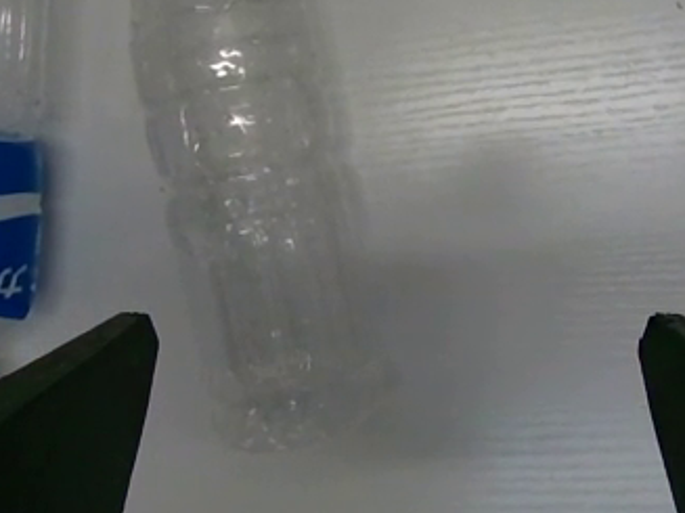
Guess how far pixel (9, 470) is from the lens.
roughly 10.0 cm
Could you check if pixel (409, 403) is closer to the camera than 60 cm? (Y/N)
Y
If you stretched a string from pixel (9, 470) straight to pixel (55, 112), how long would it be?
roughly 26.3 cm
Order pixel (55, 112) and pixel (177, 70) by distance to the camera: which is closest?
pixel (177, 70)
How much distance separates the camera from pixel (89, 359)?
roughly 12.3 cm
what depth is pixel (38, 9) at
roughly 31.4 cm
Let me know the depth of pixel (206, 449).
roughly 34.6 cm
Based on this photo, what's the distance between pixel (206, 449) and pixel (409, 403)?
roughly 8.6 cm
